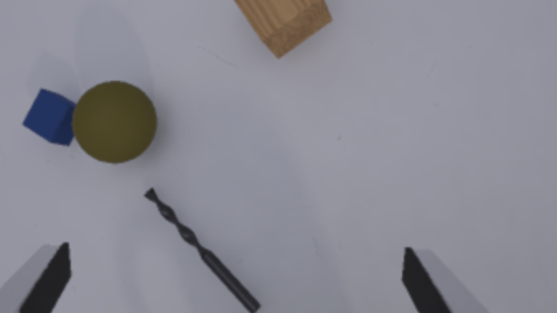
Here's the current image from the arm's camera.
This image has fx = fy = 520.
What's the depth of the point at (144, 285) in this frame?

about 27.6 centimetres

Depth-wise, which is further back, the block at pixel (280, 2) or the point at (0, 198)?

the point at (0, 198)

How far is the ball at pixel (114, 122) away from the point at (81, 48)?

about 8.3 centimetres

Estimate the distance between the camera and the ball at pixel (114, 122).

about 24.5 centimetres

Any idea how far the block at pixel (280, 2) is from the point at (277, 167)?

about 8.1 centimetres

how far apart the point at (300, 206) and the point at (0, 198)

about 18.0 centimetres

